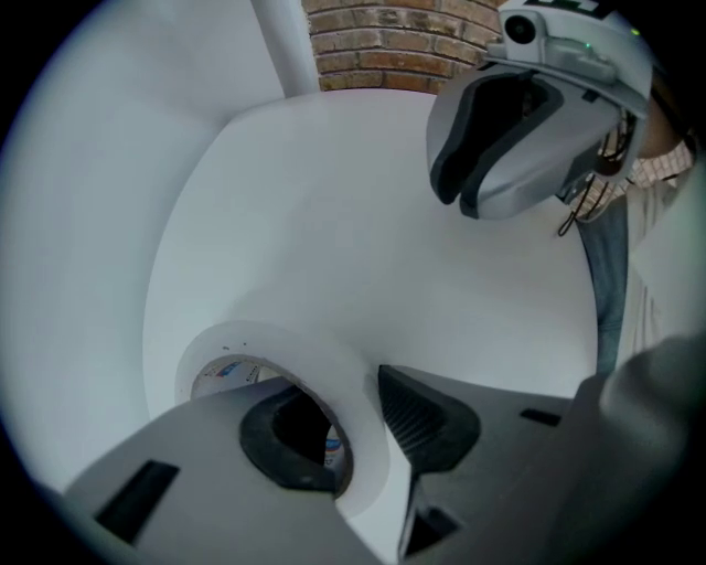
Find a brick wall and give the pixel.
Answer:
[396,43]

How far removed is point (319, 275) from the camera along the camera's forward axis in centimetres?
13.2

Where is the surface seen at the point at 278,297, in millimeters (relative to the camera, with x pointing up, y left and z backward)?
(-12, 64, -130)

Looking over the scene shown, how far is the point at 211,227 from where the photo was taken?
152 millimetres

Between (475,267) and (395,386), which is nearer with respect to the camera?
(395,386)

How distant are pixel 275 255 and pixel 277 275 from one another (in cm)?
1.9

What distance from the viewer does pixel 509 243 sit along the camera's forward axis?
0.13 m

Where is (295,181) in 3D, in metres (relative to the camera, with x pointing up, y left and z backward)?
(0.109, 0.065, -0.157)

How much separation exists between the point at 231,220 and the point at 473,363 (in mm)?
271

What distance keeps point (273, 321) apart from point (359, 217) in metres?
0.12

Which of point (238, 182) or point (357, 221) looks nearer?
point (357, 221)

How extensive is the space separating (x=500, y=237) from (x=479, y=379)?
13.2 cm

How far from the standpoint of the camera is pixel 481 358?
10.9cm

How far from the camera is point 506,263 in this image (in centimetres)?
12.4

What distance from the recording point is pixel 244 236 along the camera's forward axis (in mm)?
145

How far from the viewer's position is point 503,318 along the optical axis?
0.11 metres

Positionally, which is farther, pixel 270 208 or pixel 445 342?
pixel 270 208

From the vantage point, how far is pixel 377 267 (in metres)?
0.13
